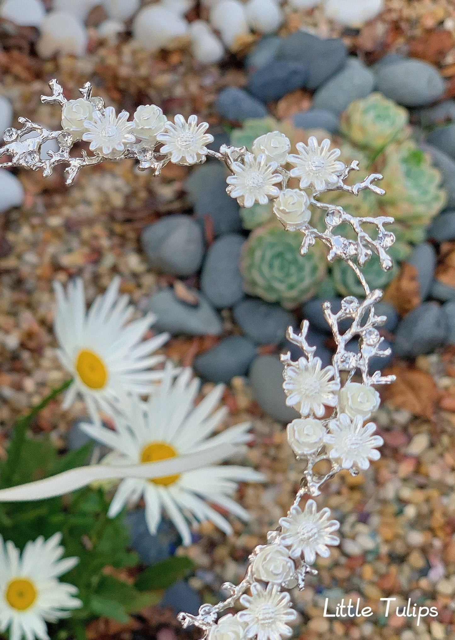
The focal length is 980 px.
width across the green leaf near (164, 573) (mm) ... 17
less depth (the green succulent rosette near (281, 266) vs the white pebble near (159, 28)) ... green succulent rosette
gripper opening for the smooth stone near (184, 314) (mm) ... 41
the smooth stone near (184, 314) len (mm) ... 65
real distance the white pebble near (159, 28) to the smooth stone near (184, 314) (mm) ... 322
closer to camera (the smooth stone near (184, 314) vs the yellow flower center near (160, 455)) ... yellow flower center
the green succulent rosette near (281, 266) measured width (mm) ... 71
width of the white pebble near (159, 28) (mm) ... 45
